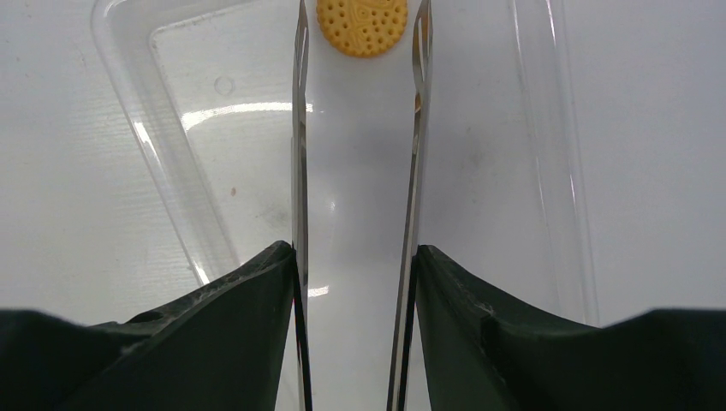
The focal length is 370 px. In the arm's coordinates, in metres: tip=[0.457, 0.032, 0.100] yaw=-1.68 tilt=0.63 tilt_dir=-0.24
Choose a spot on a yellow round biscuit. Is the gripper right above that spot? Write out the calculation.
Yellow round biscuit: at (362, 26)
Where the gripper would land: (342, 198)
Offset right in the image ~ 0.010 m
Offset up in the image ~ 0.099 m
Image right, in the arm's axes = (cos(yaw), sin(yaw)) = (cos(-1.68), sin(-1.68)) = (-0.109, -0.994)
Image up, in the arm's axes = (-sin(yaw), cos(yaw)) = (0.994, -0.109)
Move = offset right * image right + offset up * image up = 0.010 * (-0.109, -0.994) + 0.099 * (0.994, -0.109) = (0.097, -0.021) m
Goal = tip + move = (0.457, 0.032) + (0.097, -0.021) = (0.554, 0.011) m
Length of the move = sqrt(0.097**2 + (-0.021)**2) = 0.099 m
Lined up (within 0.02 m)? 0.099 >= 0.02, so no
